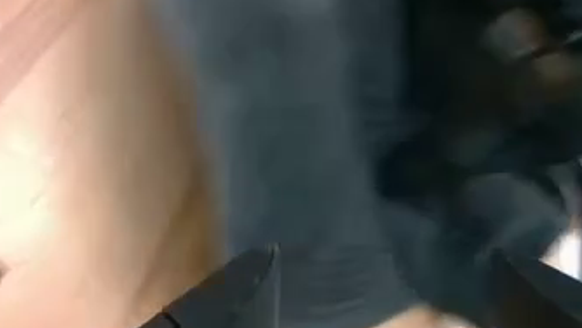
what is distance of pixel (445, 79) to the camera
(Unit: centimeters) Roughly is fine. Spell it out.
Twenty-one centimetres
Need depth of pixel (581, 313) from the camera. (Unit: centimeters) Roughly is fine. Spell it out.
Seven centimetres
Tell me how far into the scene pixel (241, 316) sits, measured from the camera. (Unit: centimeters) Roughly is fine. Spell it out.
Seven centimetres
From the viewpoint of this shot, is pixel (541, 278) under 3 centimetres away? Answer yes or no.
No
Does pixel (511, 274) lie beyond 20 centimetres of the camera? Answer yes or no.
No
